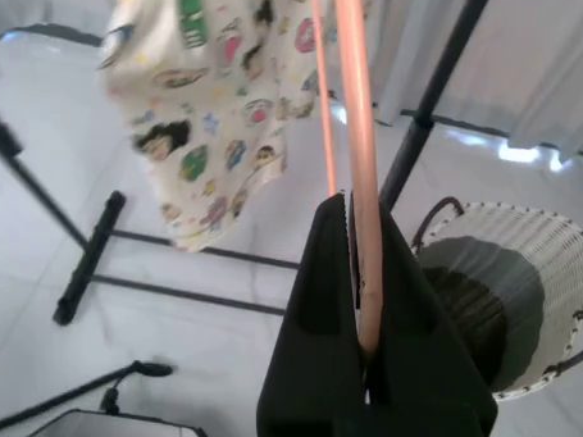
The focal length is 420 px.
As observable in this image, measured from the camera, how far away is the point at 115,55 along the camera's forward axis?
356 mm

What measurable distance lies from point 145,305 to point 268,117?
0.75 meters

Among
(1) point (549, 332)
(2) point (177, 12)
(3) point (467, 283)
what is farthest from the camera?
(3) point (467, 283)

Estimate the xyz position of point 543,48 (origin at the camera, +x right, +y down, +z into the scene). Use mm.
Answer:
(764, -516, 1197)

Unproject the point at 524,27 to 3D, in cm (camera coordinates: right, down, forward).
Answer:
(68.4, -56.0, 116.3)

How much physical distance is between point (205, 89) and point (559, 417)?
1.20 m

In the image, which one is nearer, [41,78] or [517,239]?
[517,239]

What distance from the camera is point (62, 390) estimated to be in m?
1.03

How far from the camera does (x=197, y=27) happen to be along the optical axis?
405 mm

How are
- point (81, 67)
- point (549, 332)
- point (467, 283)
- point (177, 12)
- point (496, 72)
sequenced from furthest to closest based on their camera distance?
point (81, 67), point (496, 72), point (467, 283), point (549, 332), point (177, 12)

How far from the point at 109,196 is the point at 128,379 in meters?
0.56

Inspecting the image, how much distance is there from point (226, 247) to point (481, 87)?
100.1 centimetres

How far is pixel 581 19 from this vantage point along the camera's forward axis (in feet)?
3.58

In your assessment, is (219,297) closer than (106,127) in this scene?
Yes

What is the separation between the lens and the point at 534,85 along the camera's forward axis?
1.30 m

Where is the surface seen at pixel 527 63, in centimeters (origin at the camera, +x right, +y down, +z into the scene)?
(74.3, -48.9, 125.1)

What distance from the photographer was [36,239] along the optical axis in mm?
1220

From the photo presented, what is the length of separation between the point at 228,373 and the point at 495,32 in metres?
1.23

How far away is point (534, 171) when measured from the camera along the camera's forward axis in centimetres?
144.9

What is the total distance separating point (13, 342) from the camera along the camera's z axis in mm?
1077

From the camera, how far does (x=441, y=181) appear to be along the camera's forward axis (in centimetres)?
140.2

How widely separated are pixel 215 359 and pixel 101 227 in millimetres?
505

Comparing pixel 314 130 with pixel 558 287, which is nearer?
pixel 558 287
